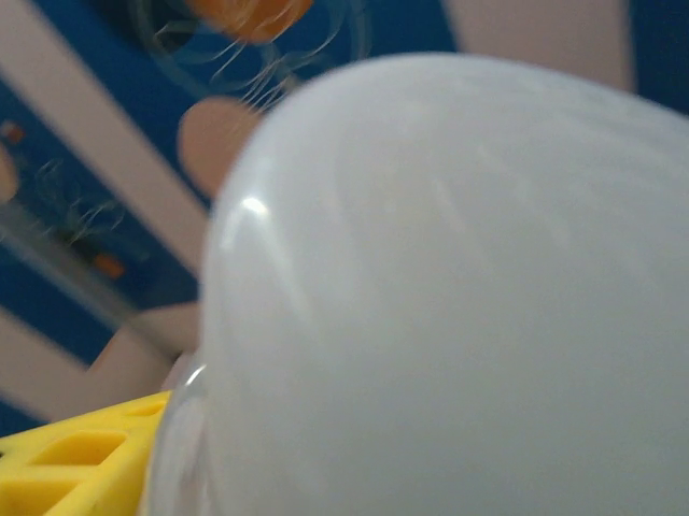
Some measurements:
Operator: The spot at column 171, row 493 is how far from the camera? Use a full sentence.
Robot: The estimated depth of the spot at column 171, row 493 from the camera is 74 mm.
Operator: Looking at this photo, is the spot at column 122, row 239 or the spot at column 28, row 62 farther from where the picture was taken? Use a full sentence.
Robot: For the spot at column 122, row 239 versus the spot at column 28, row 62, the deeper object is the spot at column 122, row 239.
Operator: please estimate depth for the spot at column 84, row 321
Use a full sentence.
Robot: The spot at column 84, row 321 appears at a camera distance of 849 mm.
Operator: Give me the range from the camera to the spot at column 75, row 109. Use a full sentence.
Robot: Looking through the camera, the spot at column 75, row 109 is about 556 mm away.
